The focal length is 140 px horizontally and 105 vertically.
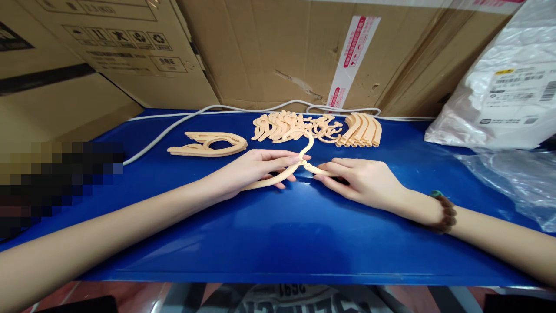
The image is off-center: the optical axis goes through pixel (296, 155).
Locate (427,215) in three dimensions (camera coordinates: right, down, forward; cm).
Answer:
(15.8, 9.6, 16.9)

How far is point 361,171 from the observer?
17.7 centimetres

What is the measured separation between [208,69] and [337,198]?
418 mm

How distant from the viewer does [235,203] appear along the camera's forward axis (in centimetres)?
19.8

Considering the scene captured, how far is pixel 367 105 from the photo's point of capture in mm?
373

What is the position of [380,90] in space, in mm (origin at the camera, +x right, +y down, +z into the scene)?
(201, -202, 336)

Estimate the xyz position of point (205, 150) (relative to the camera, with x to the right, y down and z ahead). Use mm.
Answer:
(-164, -9, 256)

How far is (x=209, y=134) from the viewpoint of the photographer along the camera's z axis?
0.945 ft

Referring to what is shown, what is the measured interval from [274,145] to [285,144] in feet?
0.077

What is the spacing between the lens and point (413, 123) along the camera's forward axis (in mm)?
373

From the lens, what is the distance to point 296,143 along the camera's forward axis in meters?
0.299

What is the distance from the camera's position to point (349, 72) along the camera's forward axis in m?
0.298

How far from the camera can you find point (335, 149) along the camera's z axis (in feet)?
1.037

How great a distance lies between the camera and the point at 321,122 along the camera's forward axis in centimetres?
33.1

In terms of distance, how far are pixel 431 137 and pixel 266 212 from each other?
412mm

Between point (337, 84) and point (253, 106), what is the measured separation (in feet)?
0.732
